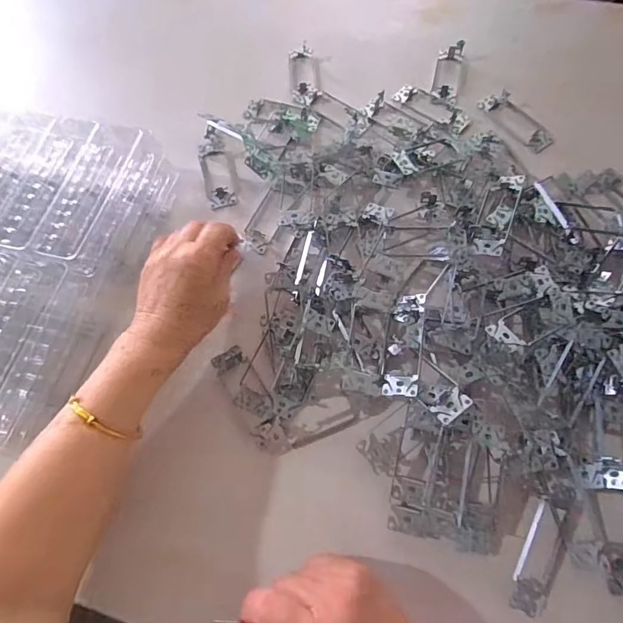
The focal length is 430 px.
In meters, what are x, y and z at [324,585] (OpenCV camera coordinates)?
(0.010, 0.203, 0.316)

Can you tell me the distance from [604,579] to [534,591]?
0.204ft

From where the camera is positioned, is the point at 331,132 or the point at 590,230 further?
the point at 331,132

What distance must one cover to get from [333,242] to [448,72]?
0.311m

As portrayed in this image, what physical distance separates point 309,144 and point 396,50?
0.861ft

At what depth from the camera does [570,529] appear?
37.0 cm

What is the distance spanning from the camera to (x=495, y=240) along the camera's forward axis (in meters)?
0.454

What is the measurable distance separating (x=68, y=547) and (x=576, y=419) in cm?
44.1

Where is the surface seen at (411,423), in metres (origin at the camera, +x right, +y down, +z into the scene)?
(0.091, 0.102, 0.389)

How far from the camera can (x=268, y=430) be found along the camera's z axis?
398 mm

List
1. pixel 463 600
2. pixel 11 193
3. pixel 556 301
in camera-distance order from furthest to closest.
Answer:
pixel 11 193 > pixel 556 301 > pixel 463 600

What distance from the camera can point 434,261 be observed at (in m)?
0.476

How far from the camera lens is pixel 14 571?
0.289 metres

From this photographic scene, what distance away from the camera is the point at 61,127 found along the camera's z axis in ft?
1.557

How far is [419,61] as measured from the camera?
65.5 cm

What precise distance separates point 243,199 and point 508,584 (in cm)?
47.4

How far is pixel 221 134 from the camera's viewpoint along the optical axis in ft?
1.859

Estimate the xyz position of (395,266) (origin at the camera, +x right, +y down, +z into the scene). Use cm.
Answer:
(8.8, -4.7, 44.8)

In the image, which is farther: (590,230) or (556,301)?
(590,230)

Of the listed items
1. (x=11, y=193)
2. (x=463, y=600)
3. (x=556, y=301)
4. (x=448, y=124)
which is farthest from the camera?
(x=448, y=124)

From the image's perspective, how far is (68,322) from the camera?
0.418 meters

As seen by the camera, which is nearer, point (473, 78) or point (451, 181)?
point (451, 181)

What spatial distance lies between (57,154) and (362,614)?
533 millimetres
